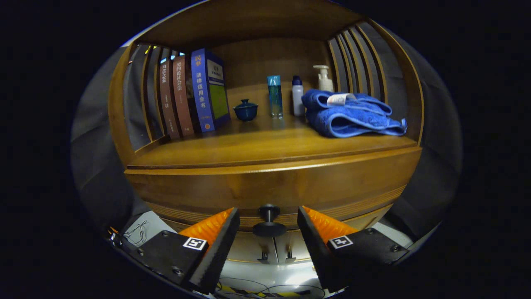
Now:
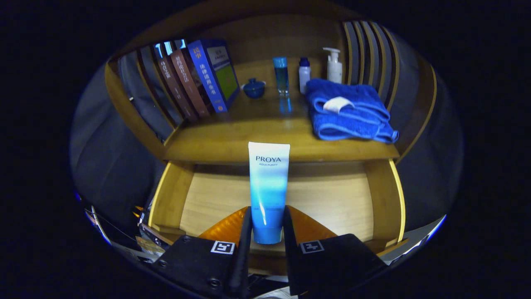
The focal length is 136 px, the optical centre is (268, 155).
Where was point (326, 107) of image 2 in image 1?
[330, 100]
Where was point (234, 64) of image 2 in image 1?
[227, 88]
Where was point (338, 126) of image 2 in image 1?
[348, 116]
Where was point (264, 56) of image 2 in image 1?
[257, 80]
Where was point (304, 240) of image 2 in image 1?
on the gripper
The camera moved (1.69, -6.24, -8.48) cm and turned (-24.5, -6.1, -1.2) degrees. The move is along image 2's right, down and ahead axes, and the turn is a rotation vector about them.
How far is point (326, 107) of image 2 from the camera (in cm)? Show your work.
Same point in image 1: (330, 100)
Lens distortion: too large to triangulate
Estimated depth ≈ 19.5 cm
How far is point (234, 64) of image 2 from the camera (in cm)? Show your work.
Same point in image 1: (227, 88)
Lens distortion: too large to triangulate
Estimated depth ≈ 35.7 cm
